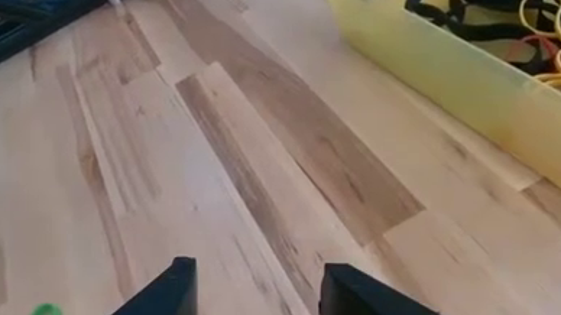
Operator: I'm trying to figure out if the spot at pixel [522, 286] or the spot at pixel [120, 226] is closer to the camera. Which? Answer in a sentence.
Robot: Measured from the camera, the closer of the spot at pixel [522, 286] and the spot at pixel [120, 226] is the spot at pixel [522, 286].
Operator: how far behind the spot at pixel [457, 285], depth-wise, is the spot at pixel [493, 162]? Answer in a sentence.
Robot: The spot at pixel [493, 162] is farther from the camera than the spot at pixel [457, 285] by 0.04 m.
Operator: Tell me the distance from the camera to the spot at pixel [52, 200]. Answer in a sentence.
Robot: From the viewpoint of this photo, the spot at pixel [52, 200] is 0.36 m away.
